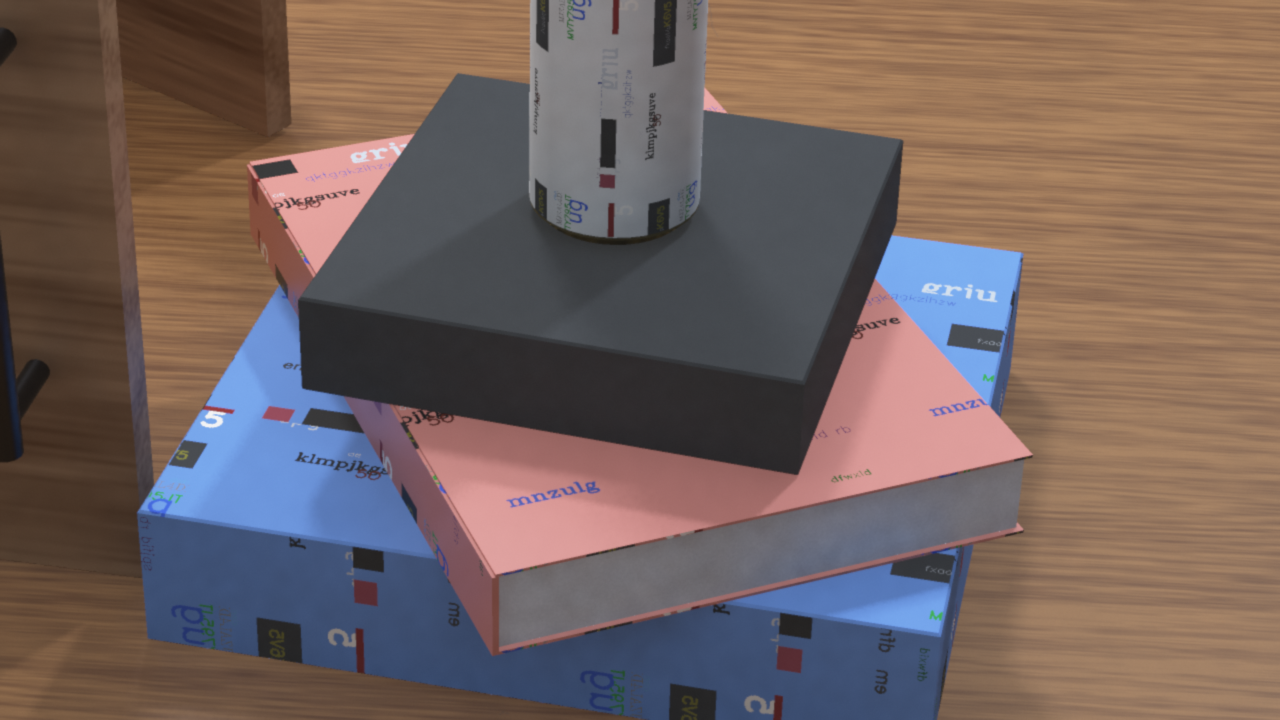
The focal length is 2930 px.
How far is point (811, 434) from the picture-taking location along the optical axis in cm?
86.6

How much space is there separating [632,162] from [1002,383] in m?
0.19

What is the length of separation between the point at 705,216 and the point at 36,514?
0.23m

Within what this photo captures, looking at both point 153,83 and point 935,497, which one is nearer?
point 935,497

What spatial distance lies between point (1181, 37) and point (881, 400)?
445 millimetres

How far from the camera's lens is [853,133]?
96.1 centimetres

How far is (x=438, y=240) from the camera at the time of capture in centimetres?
89.7

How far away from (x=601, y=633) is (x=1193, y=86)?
0.48m

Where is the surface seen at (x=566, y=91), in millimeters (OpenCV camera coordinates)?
(-22, -80, 869)

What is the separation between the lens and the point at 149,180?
3.762 feet

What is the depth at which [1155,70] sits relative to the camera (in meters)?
1.25

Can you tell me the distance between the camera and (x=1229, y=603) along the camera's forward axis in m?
0.94

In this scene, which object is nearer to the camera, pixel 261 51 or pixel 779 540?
pixel 779 540

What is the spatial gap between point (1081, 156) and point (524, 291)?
380 millimetres

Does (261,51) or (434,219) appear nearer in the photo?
(434,219)

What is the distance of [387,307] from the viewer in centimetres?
86.4

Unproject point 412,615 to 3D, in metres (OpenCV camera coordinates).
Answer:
(-0.068, 0.076, 0.879)

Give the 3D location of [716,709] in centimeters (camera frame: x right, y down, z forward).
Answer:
(2.3, 10.4, 87.2)

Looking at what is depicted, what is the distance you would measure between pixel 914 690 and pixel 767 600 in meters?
0.05

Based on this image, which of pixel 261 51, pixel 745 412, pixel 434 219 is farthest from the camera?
pixel 261 51

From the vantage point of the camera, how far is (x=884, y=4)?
129.4 cm

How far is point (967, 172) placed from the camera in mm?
1169

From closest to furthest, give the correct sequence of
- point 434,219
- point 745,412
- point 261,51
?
point 745,412 → point 434,219 → point 261,51
